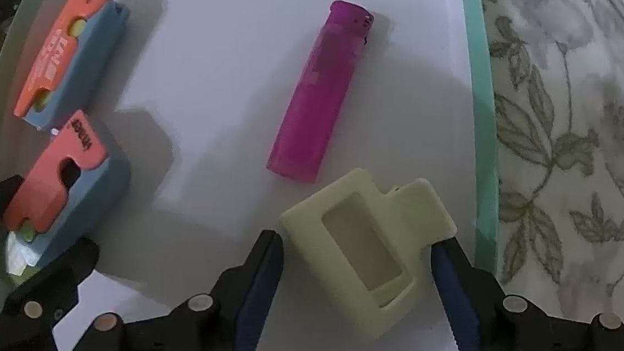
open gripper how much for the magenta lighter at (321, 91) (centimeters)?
2.0 cm
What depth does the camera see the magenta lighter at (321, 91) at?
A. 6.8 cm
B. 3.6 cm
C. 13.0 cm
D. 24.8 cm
C.
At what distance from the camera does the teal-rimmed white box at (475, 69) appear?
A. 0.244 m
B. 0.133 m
B.
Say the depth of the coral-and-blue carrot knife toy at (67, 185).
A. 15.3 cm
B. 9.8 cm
B.
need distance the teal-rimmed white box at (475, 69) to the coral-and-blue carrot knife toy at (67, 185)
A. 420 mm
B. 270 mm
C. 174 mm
C.
